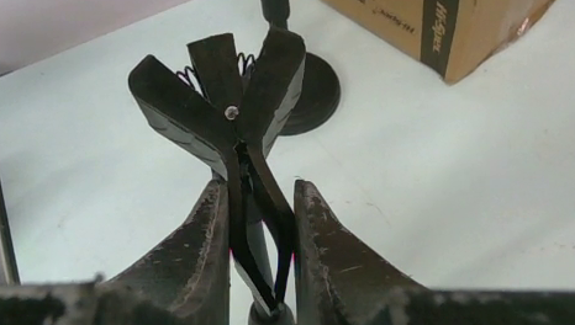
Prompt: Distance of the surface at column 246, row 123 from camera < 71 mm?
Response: No

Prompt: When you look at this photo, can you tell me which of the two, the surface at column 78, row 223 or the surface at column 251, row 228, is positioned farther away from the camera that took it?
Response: The surface at column 78, row 223

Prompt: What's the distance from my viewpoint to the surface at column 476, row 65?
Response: 552 mm

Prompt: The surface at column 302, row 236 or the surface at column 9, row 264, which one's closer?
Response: The surface at column 302, row 236

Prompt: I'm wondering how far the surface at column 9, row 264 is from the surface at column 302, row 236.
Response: 452 mm

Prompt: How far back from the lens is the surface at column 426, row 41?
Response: 532 mm

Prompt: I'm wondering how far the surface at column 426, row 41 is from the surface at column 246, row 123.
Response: 432 mm

